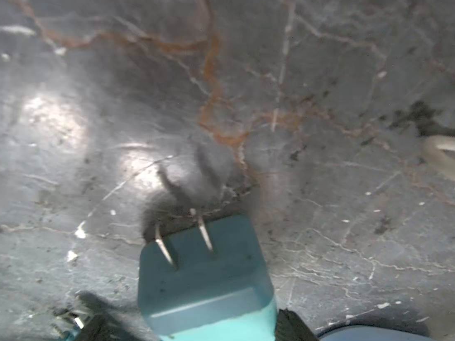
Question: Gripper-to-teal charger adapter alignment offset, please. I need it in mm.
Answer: 4 mm right and 21 mm up in the tool frame.

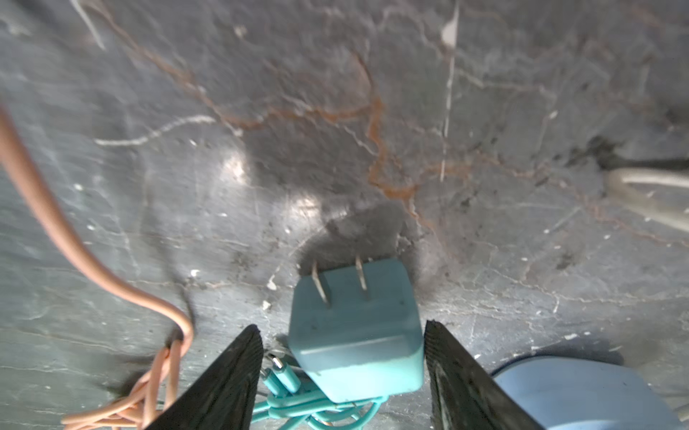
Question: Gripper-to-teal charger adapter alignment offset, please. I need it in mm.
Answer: 3 mm right and 23 mm up in the tool frame.

